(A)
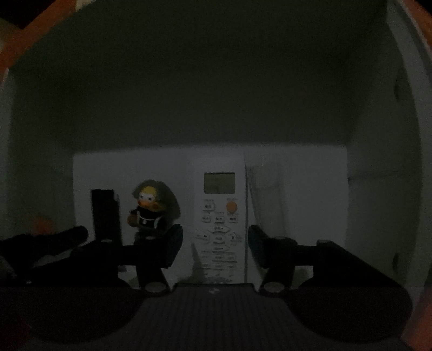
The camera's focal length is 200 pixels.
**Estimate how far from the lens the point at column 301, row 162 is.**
Along the camera's viewing axis, the point at column 301, row 162 is 178 millimeters out.

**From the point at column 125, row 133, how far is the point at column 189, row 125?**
The distance from the point at column 125, row 133 to the point at column 189, row 125 is 76 millimeters.

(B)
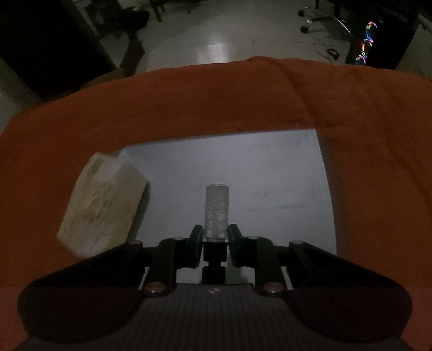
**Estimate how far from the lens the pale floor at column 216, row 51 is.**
Measured from the camera, the pale floor at column 216, row 51 is 1211 millimeters away.

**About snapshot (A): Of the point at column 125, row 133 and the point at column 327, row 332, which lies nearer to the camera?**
Weighing the point at column 125, row 133 against the point at column 327, row 332 for camera distance, the nearer is the point at column 327, row 332.

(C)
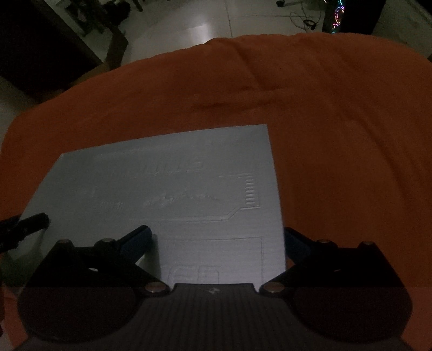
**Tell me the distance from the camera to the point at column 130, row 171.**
The range from the camera to the point at column 130, row 171 is 171 millimeters.

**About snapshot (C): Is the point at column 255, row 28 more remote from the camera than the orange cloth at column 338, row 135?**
Yep.

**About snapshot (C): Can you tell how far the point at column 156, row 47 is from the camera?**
The depth of the point at column 156, row 47 is 1195 millimeters.

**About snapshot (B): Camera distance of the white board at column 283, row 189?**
The distance from the camera to the white board at column 283, row 189 is 277 millimeters.

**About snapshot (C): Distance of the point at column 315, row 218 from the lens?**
The point at column 315, row 218 has a depth from the camera of 288 millimeters.

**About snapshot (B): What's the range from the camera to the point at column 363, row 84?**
From the lens, the point at column 363, row 84 is about 333 millimeters away.

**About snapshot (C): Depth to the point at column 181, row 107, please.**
The point at column 181, row 107 appears at a camera distance of 390 millimeters.

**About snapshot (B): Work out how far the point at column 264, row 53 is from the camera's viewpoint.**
The picture puts the point at column 264, row 53 at a depth of 1136 millimeters.

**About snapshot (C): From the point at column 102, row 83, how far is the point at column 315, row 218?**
The vector from the point at column 102, row 83 to the point at column 315, row 218 has a length of 611 millimeters.

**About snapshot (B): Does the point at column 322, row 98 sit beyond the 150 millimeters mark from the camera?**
Yep.

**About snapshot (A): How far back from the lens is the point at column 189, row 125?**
The point at column 189, row 125 is at a depth of 195 millimeters.

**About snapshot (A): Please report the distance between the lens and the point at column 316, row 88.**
Along the camera's viewing axis, the point at column 316, row 88 is 176 millimeters out.

